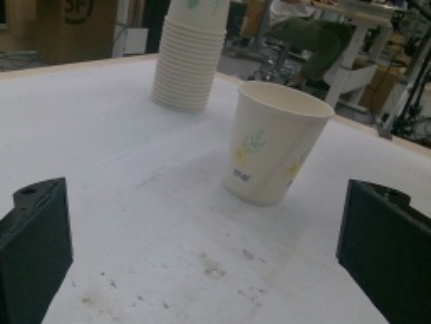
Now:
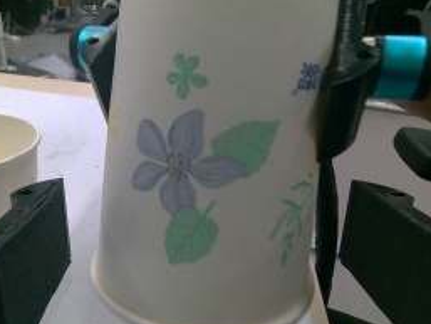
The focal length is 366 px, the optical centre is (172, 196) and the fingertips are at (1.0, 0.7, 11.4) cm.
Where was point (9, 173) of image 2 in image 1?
[314, 126]
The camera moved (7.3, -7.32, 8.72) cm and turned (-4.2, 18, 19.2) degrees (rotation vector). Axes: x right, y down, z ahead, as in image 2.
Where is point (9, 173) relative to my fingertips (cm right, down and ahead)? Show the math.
Same point in image 1: (314, 126)
Lens distortion: small
Without the rotation = (314, 126) rotated by (4.2, -18, -19.2) degrees = (163, 80)
Parallax in x = 163 - 9 = 154 px
Pixels from centre = 163 - 172 = -9 px
Depth = (focal length * move right - pixels from centre * move ahead) / parallax = (366 * 7.3 - (-9) * 8.72) / 154 = (2671.8 - (-78.48)) / 154 = 2750.28 / 154 = 17.9 cm
Right of the camera = (x - centre x) * depth / focal length = (9 - 172) * 17.9 / 366 = -8.0 cm
Down from the camera = (y - centre y) * depth / focal length = (173 - 196) * 17.9 / 366 = -1.1 cm
From the fingertips = (right, down, depth) - fingertips = (-8.0, -1.1, 17.9) - (1.0, 0.7, 11.4) = (-9.0, -1.8, 6.5) cm
If I closed now, would that point be between the fingertips? no
